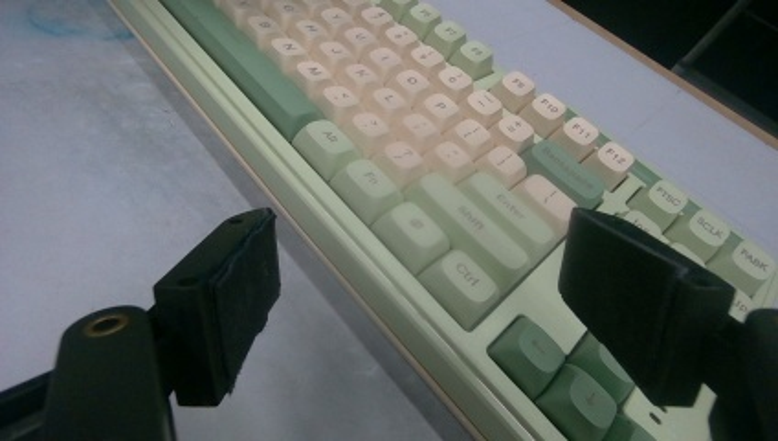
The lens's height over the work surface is 12.8cm.
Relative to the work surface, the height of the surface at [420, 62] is 3.4cm.
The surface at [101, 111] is 0.0cm above the work surface.
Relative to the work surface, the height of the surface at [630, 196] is 3.0cm.
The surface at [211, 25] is 2.8cm above the work surface.
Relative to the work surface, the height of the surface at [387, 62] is 3.1cm.
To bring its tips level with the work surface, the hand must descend 4.2cm.
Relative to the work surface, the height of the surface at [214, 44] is 2.6cm.
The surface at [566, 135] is 3.7cm above the work surface.
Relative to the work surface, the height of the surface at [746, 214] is 0.0cm.
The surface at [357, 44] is 3.1cm above the work surface.
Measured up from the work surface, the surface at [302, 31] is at 3.0cm.
